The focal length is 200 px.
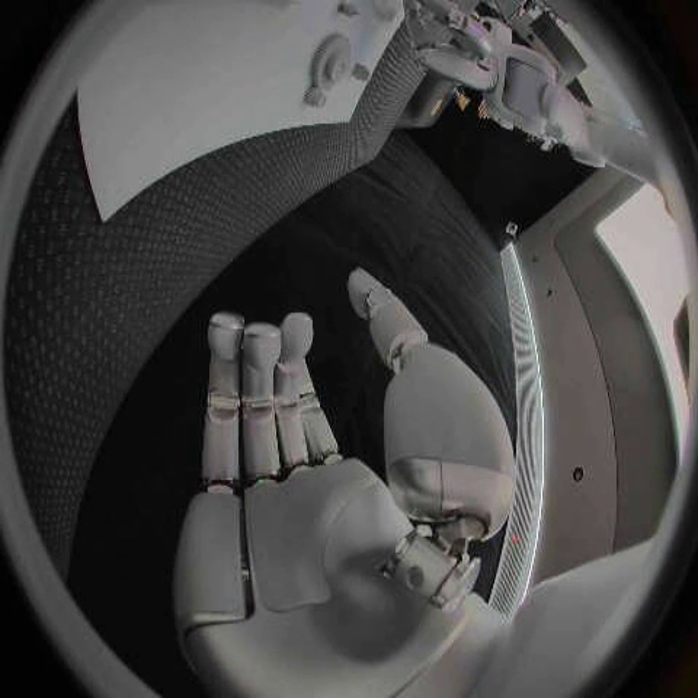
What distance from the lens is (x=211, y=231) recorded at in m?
0.183

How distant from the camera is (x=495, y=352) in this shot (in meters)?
1.159

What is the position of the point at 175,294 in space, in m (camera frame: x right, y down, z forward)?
(-0.195, -0.050, 0.176)

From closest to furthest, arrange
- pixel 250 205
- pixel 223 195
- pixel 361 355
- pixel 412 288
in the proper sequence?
pixel 223 195, pixel 250 205, pixel 361 355, pixel 412 288

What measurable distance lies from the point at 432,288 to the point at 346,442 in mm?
814

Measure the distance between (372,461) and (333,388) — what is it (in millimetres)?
222

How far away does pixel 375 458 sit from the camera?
1.894ft

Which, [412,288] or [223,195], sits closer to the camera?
[223,195]

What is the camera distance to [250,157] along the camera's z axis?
16.2cm

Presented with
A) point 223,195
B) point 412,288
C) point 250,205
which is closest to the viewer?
point 223,195

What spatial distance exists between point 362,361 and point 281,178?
0.515 meters

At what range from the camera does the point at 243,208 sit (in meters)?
0.212

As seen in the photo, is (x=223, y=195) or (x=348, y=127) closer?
(x=223, y=195)

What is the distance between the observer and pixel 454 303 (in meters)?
1.067

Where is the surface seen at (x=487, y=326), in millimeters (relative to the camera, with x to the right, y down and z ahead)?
(1063, -129, 1212)

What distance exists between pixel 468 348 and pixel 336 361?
828mm

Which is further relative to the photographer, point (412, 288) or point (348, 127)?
point (412, 288)

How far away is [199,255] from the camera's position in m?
0.185

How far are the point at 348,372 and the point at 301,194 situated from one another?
43.8cm

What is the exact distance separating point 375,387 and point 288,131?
604 mm

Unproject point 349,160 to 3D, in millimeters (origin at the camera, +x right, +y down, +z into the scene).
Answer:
(18, -403, 436)

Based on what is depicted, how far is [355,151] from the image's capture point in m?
0.422

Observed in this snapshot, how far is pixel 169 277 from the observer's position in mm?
153
